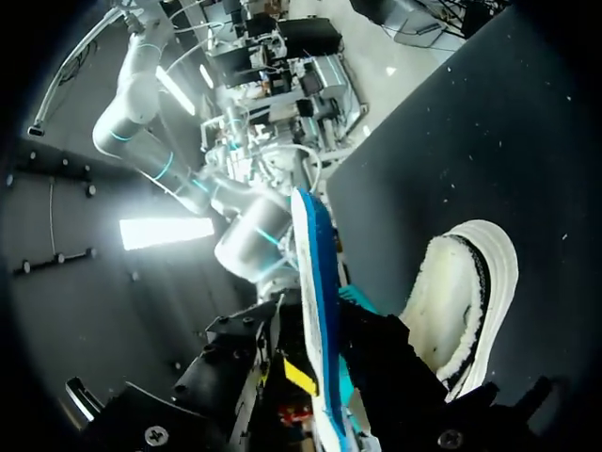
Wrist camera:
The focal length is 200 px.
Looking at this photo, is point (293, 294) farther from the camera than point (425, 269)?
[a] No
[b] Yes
b
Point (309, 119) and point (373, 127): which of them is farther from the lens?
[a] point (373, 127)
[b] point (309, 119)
b
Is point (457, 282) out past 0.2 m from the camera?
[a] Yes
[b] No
b
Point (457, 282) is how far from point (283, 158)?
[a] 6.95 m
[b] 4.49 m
b
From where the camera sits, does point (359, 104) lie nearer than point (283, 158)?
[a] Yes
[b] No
a
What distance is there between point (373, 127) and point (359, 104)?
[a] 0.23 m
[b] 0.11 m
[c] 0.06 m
a
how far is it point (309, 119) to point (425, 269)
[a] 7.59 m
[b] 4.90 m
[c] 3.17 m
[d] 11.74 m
c
